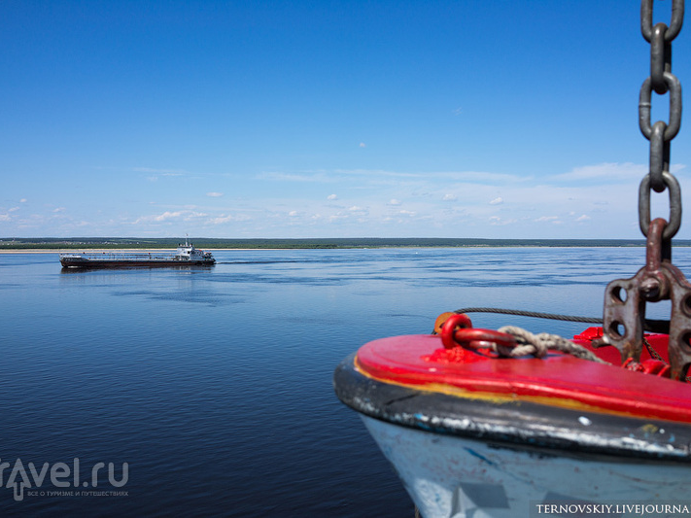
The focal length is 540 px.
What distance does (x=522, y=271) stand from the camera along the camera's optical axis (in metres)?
68.3

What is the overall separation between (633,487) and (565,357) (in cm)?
81

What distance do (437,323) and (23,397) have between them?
13775 millimetres

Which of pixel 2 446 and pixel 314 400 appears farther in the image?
pixel 314 400

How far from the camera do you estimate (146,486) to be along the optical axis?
30.8 feet

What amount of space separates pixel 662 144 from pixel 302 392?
1209 cm

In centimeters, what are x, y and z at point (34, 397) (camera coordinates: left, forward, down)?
(816, 1416, 362)

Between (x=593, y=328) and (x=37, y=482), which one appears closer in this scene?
(x=37, y=482)

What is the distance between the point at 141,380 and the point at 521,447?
580 inches

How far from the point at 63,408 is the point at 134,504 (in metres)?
5.45

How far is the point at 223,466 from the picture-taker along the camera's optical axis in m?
10.1

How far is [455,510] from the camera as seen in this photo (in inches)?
130

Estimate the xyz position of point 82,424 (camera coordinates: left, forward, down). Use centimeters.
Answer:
(587, 1204, 369)

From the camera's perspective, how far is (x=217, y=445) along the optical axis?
1098cm

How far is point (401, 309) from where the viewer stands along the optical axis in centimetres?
3103

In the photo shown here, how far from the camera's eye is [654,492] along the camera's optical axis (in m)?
2.89

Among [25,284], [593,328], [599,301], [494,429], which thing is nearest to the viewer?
[494,429]

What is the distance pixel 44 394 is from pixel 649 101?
50.8 ft

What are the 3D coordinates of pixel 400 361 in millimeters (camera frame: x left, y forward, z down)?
(-345, 3357, 636)

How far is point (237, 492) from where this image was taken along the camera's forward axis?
9.27m

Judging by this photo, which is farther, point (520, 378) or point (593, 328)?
point (593, 328)

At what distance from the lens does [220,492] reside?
30.3ft

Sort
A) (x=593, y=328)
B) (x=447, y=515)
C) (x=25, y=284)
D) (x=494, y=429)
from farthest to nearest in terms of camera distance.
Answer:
(x=25, y=284) > (x=593, y=328) > (x=447, y=515) > (x=494, y=429)
